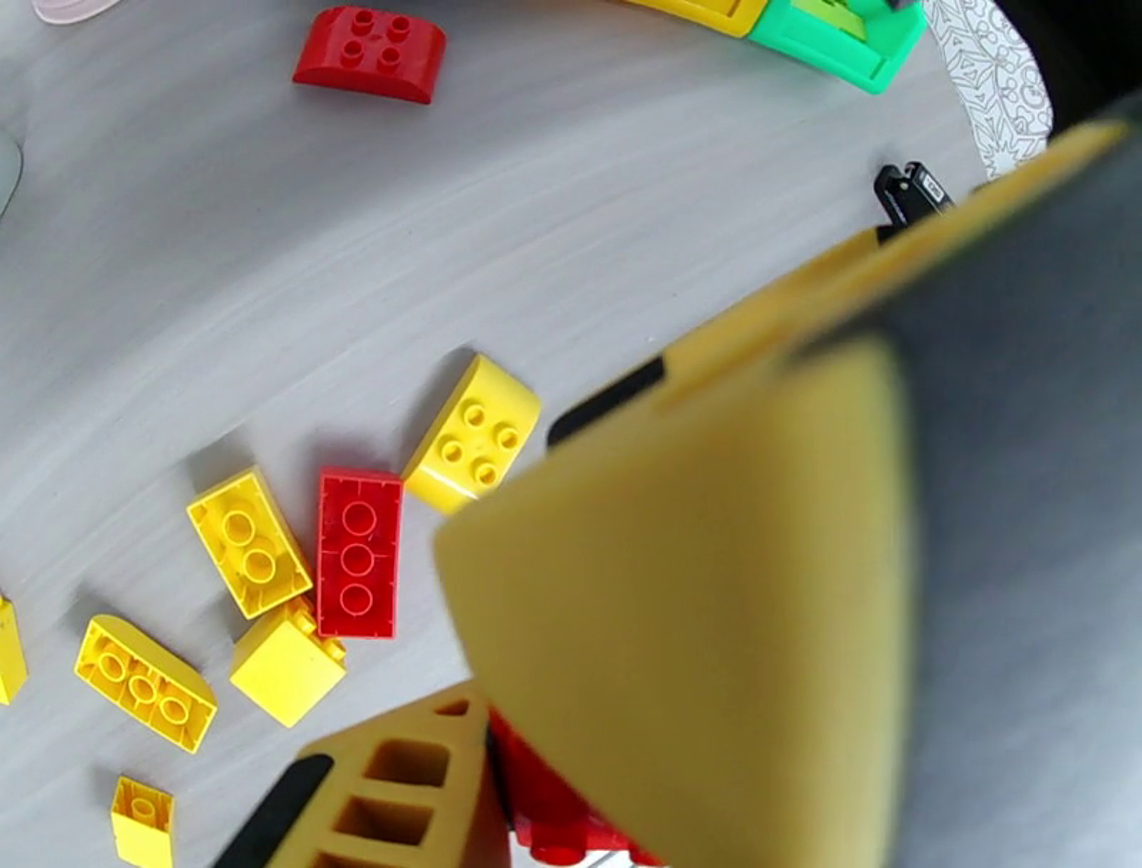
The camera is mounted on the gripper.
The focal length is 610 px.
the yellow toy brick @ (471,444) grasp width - 33 millimeters.
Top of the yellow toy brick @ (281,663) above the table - 31 millimeters.
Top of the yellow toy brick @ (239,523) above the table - 24 millimeters.
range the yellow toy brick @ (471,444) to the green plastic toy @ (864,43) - 347 millimeters.
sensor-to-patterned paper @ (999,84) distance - 409 millimeters.
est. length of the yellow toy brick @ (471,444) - 59 millimeters.
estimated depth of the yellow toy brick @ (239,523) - 184 millimeters.
